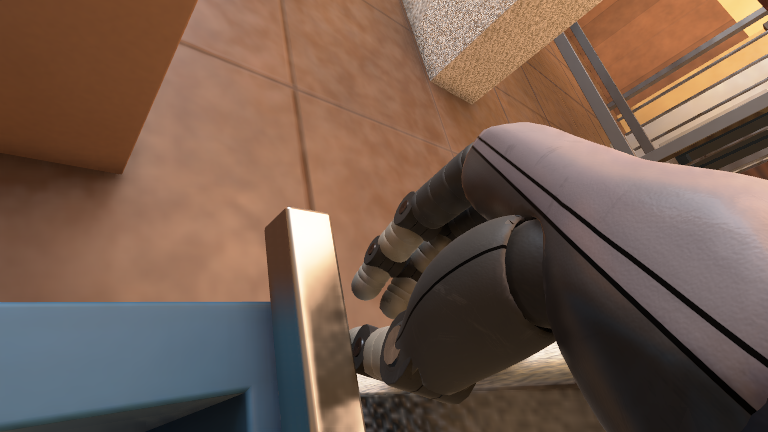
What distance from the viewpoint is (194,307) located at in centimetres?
12.5

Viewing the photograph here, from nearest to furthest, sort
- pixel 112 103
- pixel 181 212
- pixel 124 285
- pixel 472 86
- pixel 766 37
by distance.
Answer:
pixel 112 103
pixel 124 285
pixel 181 212
pixel 472 86
pixel 766 37

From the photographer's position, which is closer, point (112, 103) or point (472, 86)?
point (112, 103)

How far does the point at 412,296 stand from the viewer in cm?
9.7

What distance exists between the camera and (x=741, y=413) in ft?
0.131

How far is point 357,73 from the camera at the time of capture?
77.4 centimetres

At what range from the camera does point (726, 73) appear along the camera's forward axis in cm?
224.5

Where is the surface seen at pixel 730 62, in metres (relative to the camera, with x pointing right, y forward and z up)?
(1.987, 2.239, 0.880)

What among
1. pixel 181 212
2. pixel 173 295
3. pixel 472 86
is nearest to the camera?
pixel 173 295

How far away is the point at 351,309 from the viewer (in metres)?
0.498

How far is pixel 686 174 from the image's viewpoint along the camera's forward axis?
2.32 inches

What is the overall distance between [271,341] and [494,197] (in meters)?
0.092

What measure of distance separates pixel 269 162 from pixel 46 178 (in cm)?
23.1

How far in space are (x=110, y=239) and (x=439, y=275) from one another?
37.5 cm

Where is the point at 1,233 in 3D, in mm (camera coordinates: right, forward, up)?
(-301, 307, -14)

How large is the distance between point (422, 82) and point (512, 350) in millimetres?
948

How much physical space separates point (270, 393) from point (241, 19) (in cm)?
63.9

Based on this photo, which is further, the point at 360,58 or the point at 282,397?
the point at 360,58

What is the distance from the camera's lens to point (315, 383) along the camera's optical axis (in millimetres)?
119

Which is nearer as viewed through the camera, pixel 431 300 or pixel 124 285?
pixel 431 300

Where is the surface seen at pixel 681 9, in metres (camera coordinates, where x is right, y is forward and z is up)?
(2.165, 2.841, 1.503)

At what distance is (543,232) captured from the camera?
0.237 ft

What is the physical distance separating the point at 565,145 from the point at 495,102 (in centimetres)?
125.9
